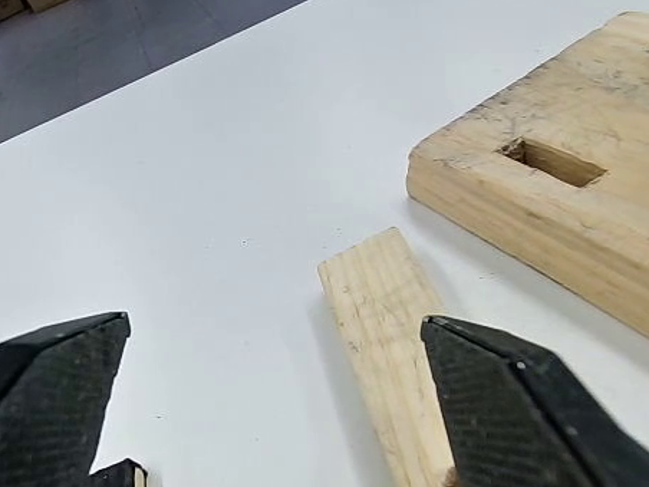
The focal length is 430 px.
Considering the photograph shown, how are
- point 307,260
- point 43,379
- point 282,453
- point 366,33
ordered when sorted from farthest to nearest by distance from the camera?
point 366,33 > point 307,260 > point 282,453 > point 43,379

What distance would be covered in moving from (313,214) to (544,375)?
174 mm

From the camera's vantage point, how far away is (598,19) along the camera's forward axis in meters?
0.296

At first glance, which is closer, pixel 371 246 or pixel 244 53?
pixel 371 246

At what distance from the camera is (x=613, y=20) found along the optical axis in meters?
0.239

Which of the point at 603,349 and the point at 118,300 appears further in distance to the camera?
the point at 118,300

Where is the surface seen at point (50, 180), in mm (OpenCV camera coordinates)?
(-209, -48, 326)

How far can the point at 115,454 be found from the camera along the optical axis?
15.4cm

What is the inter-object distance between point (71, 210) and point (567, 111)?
0.288 m

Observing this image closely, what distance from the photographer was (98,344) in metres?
0.080

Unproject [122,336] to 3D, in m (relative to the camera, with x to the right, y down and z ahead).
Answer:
(-0.044, 0.020, 0.090)

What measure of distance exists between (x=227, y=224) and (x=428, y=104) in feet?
0.453

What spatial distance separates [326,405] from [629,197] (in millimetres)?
123

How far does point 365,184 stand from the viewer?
9.36 inches

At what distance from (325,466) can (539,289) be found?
10.3 centimetres

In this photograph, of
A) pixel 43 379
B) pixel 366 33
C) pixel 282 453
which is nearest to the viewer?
pixel 43 379

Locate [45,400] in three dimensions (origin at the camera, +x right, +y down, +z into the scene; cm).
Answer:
(-4.3, 2.4, 6.1)

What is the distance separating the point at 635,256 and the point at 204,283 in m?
0.170

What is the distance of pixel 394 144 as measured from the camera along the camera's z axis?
0.842 feet

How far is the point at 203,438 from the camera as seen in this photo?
153mm

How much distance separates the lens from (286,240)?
22.1cm

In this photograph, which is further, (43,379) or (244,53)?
(244,53)

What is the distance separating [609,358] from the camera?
0.147 metres
